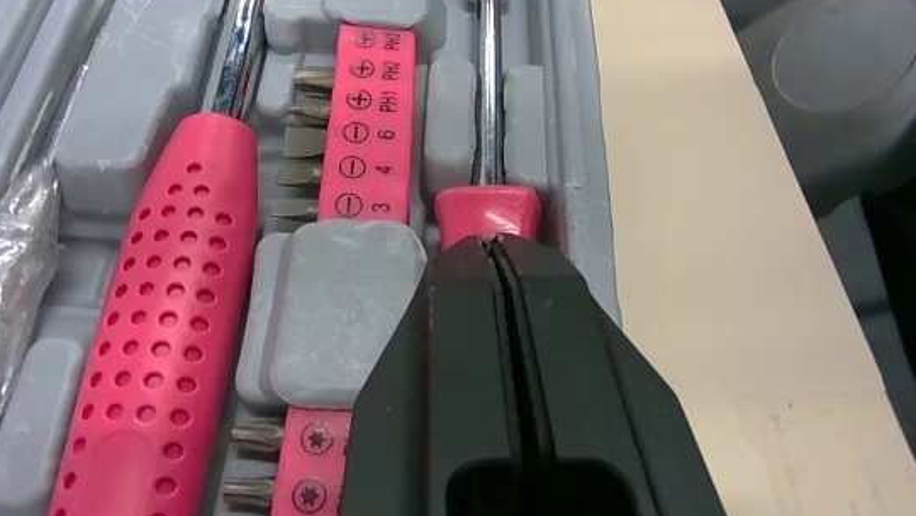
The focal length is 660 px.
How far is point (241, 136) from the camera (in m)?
0.13
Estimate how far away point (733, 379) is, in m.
0.12
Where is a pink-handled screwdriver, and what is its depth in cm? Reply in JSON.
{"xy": [145, 420], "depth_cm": 9.7}
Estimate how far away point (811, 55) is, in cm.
27.5
